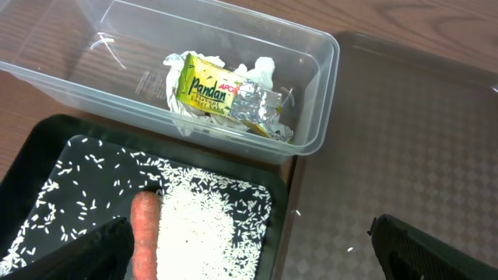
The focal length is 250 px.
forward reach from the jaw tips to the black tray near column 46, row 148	166 millimeters
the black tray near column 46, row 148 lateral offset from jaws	left: 220 millimeters
